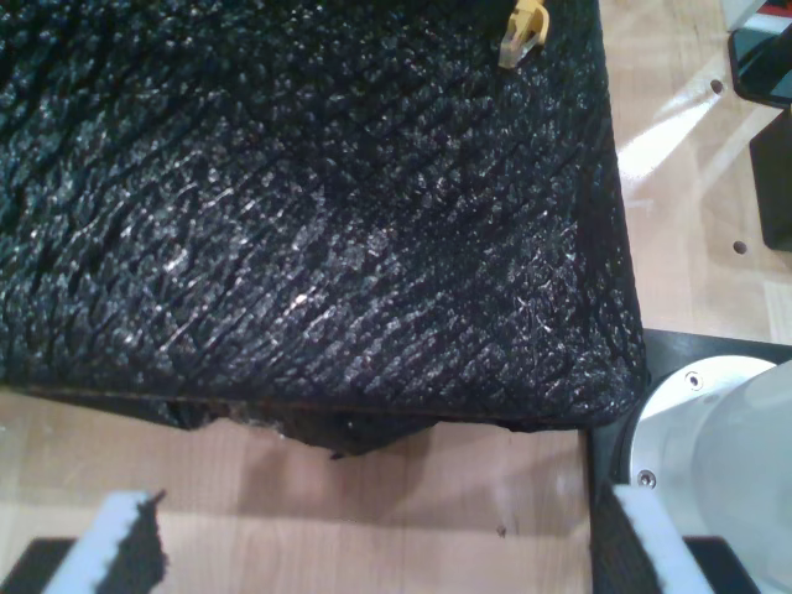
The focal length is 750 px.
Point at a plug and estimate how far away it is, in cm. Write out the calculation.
Pixel: (522, 35)
Edges: (506, 29), (545, 41)
Size in pixels = √((545 − 506)² + (41 − 29)²) = 41 px
Real size ≈ 1.6 cm
Distance from the camera = focal length × real size ÷ size in pixels = 750 × 1.6 ÷ 41 = 29.3 cm
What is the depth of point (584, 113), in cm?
29.3
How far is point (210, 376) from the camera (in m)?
0.228
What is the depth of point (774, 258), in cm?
39.7
